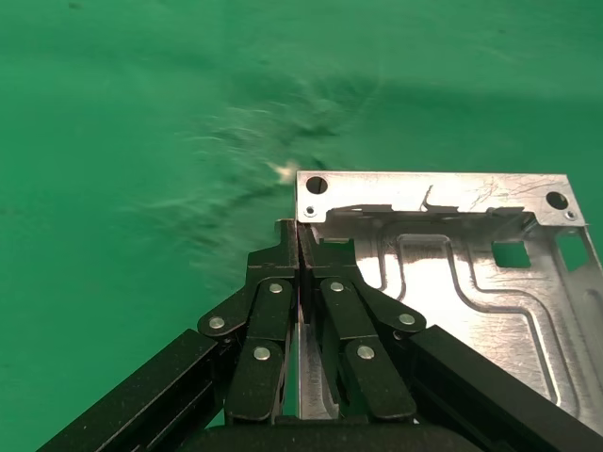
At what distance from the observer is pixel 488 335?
154 millimetres

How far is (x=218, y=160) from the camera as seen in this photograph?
0.673ft

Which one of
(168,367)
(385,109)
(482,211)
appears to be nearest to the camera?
(168,367)

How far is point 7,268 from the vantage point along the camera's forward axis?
17.5cm

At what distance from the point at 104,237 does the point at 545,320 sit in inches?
7.33

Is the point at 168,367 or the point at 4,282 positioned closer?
the point at 168,367

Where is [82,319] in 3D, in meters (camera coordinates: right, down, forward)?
(-0.098, 0.042, 0.177)

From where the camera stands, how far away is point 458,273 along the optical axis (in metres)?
0.163

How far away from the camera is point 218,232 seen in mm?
193

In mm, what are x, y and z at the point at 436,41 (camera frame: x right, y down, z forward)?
(76, -104, 237)

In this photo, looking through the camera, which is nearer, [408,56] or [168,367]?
[168,367]

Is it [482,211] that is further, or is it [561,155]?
[561,155]

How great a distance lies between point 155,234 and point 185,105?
2.71 inches

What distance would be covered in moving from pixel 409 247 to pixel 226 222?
3.31 inches

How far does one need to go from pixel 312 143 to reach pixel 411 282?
94mm

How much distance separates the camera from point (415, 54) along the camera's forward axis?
0.233 metres

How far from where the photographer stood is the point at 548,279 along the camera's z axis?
0.535ft

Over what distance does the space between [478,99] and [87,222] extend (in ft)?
0.708

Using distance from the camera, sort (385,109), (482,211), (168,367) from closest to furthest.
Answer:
1. (168,367)
2. (482,211)
3. (385,109)

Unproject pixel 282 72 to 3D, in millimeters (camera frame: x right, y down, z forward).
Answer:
(-11, -82, 219)

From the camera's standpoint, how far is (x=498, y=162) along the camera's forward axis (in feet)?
0.757

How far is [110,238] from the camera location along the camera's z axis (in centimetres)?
18.5

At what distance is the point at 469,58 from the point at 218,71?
141 millimetres
